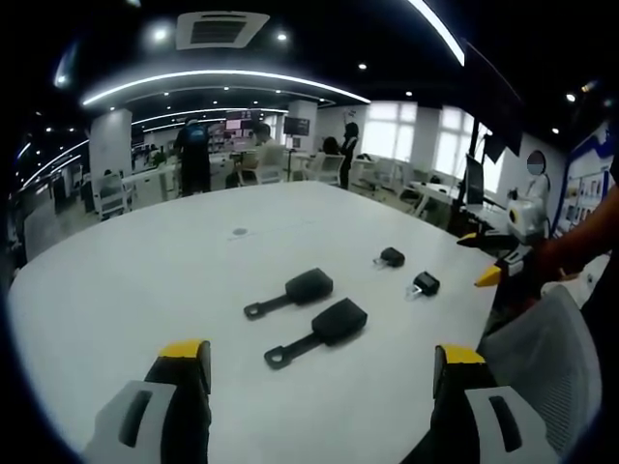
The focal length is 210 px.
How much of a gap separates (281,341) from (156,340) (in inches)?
7.51

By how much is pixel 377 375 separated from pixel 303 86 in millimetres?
6283

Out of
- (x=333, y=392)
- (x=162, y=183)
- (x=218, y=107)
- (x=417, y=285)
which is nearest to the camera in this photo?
(x=333, y=392)

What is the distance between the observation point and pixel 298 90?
458.7cm

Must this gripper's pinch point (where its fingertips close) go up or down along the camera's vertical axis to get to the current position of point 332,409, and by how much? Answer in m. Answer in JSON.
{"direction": "down", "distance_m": 0.124}

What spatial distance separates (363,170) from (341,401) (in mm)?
4776

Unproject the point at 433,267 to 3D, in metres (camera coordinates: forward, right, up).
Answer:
(0.467, 0.298, -0.052)

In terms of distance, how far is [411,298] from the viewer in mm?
359

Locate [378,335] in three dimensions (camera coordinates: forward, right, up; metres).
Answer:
(0.279, 0.091, -0.134)

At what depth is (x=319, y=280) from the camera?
0.348 metres

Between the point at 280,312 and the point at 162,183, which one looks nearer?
the point at 280,312

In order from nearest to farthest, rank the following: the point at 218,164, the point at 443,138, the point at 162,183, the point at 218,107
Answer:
the point at 162,183 < the point at 218,164 < the point at 443,138 < the point at 218,107

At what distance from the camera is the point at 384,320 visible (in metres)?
0.308

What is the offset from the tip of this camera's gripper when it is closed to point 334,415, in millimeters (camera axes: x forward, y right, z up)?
(54, 14, -128)

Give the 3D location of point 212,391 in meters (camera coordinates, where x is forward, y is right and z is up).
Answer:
(0.169, -0.123, -0.168)

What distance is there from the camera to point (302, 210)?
715 millimetres

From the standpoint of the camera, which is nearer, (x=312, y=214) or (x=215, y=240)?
(x=215, y=240)

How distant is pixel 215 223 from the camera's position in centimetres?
54.9

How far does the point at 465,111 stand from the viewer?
3111 mm

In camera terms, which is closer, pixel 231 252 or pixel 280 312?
pixel 280 312

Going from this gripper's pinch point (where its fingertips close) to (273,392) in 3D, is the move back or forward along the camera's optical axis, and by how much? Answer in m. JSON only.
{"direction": "forward", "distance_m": 0.072}

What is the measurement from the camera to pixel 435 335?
0.909ft

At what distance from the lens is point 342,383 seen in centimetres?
20.9

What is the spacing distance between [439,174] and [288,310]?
5247 mm

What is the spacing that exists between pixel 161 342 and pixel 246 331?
0.443 feet

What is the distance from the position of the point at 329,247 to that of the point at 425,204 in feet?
7.361

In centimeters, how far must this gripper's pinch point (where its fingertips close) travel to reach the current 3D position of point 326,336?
15.6
